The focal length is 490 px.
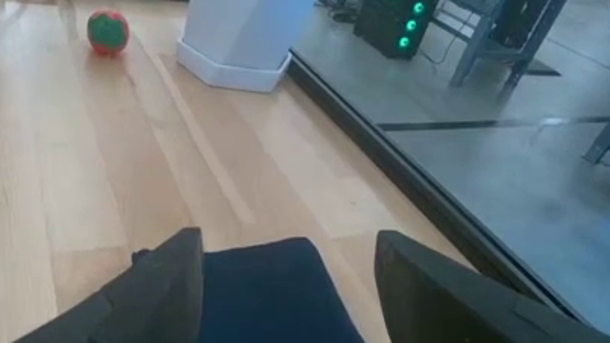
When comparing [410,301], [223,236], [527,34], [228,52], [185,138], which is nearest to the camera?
[410,301]

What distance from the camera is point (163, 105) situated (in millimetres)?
455

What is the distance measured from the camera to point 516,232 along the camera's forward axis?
2004 millimetres

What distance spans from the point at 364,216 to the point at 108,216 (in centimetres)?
19.7

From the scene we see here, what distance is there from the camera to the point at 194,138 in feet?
1.387

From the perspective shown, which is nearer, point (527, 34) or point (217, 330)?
point (217, 330)

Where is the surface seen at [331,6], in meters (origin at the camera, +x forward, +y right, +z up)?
(3.737, 0.181, 1.214)

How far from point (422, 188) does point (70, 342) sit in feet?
1.287

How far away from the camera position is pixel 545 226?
2.110 meters

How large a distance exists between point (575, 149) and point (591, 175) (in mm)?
282

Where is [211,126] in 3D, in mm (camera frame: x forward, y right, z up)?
(449, -87, 41)

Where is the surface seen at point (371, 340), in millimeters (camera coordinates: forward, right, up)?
(296, 38, -99)

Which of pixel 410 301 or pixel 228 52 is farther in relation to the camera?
pixel 228 52

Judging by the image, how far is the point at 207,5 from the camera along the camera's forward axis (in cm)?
48.6

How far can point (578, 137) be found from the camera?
3065mm

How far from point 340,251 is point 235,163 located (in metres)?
0.117

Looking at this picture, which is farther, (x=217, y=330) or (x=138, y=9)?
(x=138, y=9)

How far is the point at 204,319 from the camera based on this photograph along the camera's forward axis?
0.251 m

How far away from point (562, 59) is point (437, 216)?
14.802 ft

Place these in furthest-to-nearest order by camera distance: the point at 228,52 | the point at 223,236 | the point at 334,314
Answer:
the point at 228,52 → the point at 223,236 → the point at 334,314

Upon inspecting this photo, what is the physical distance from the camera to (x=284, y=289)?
285 millimetres

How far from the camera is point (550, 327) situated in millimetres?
70

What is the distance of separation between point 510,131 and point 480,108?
0.243 m
